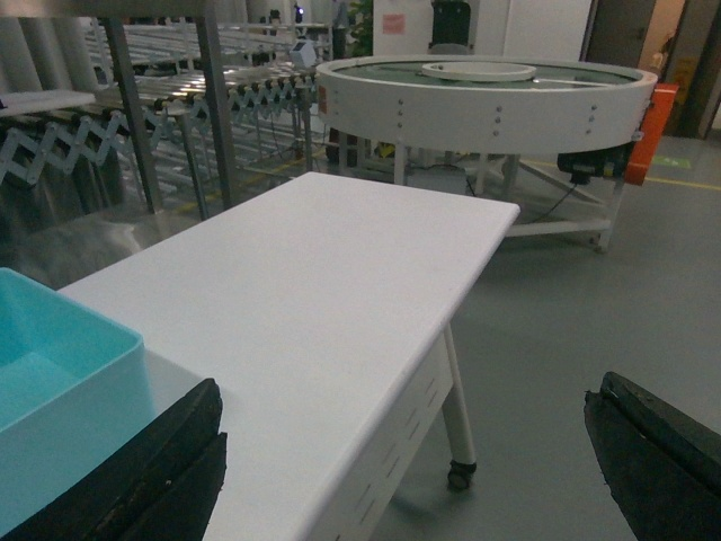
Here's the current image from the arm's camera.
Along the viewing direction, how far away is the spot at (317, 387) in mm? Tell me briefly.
Its depth is about 452 millimetres.

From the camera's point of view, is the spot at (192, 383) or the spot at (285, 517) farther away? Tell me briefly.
The spot at (192, 383), I'd say.

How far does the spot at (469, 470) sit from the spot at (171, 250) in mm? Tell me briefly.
My estimate is 887 millimetres.

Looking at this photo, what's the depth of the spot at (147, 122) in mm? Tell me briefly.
1744 millimetres.

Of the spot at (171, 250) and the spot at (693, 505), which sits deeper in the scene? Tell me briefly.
It would be the spot at (171, 250).

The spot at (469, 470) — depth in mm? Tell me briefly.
About 1153 millimetres.

